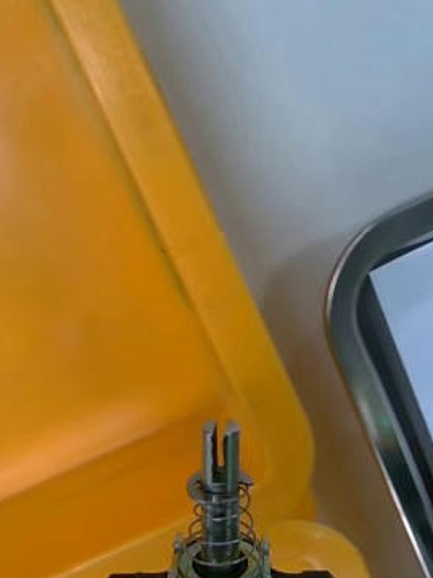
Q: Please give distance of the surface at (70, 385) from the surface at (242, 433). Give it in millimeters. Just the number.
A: 83
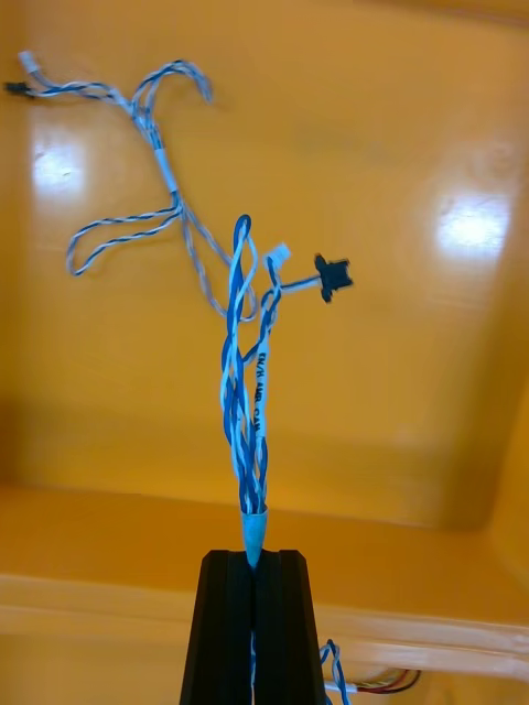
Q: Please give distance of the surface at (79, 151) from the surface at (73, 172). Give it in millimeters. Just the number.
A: 10
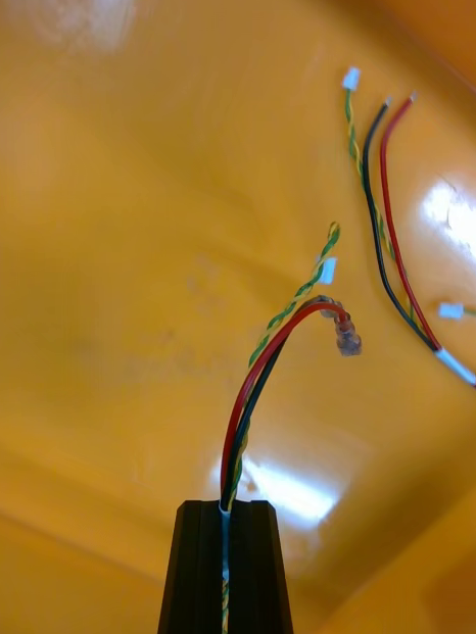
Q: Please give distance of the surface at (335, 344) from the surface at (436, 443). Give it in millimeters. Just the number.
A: 74
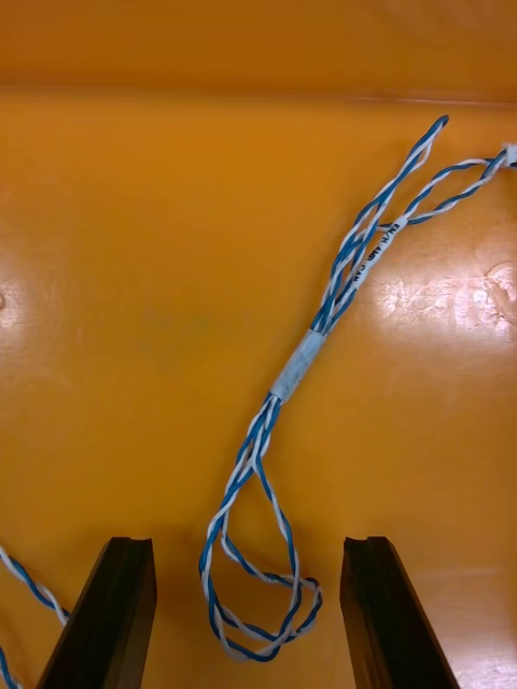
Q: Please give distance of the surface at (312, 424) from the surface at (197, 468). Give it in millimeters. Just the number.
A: 33
